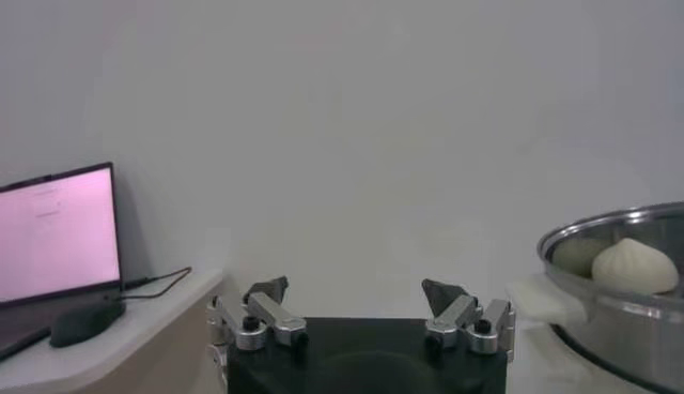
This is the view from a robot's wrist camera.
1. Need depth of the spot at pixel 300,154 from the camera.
Approx. 658 mm.
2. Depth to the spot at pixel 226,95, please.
Approx. 659 mm.
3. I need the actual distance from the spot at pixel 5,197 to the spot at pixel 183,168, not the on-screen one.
Approx. 362 mm.
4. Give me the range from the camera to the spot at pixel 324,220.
Approx. 668 mm.
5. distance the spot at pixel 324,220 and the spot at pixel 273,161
Approx. 147 mm.
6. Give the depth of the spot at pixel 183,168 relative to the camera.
Approx. 685 mm.
